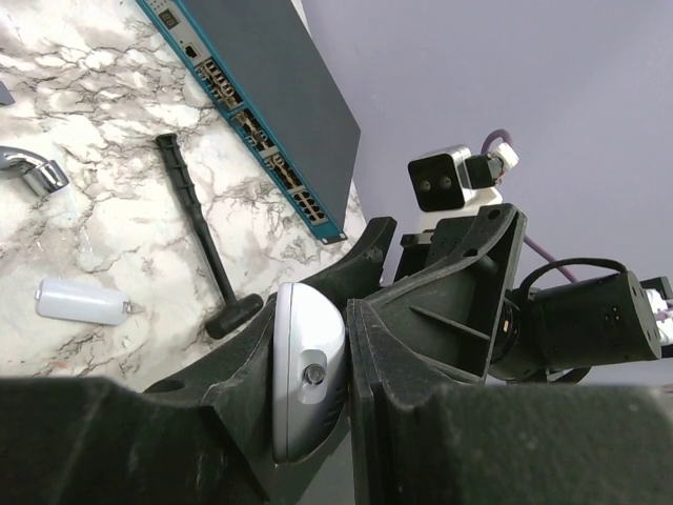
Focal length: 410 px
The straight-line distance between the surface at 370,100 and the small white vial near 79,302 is 69 cm.
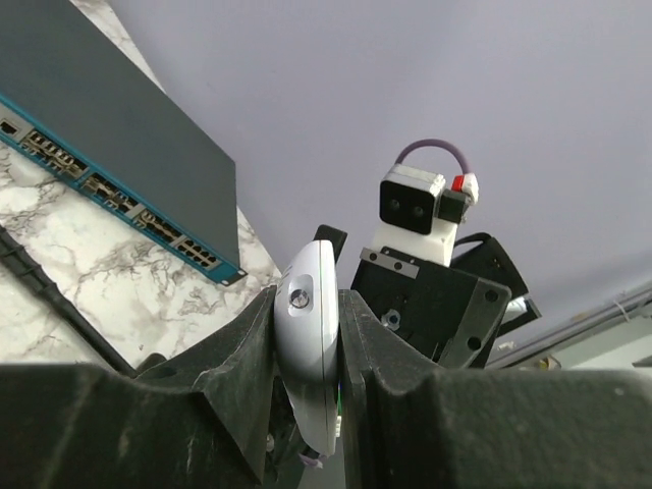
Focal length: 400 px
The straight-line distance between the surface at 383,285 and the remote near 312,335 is 19 cm.
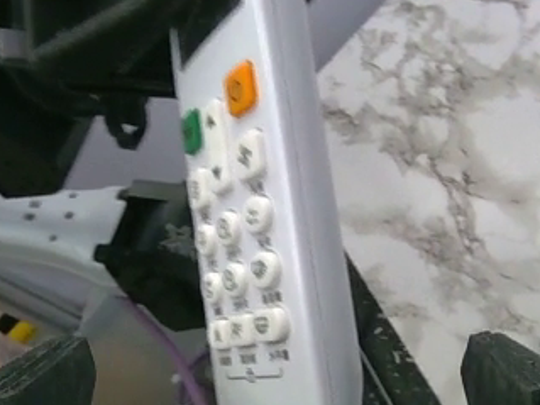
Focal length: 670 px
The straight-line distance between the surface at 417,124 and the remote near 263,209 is 42 cm.
